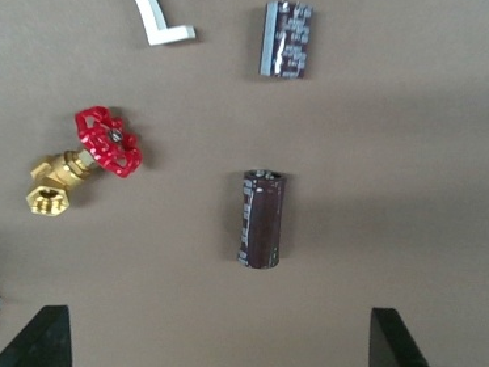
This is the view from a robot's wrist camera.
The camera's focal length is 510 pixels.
- Seen by the camera, which item is not farther left, the red-handled valve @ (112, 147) or the dark purple capacitor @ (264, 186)?
[A] the red-handled valve
[B] the dark purple capacitor
- [B]
- If this photo were printed across a two-page spread, which page would the red-handled valve be on, left or right?
[A] left
[B] right
- [A]
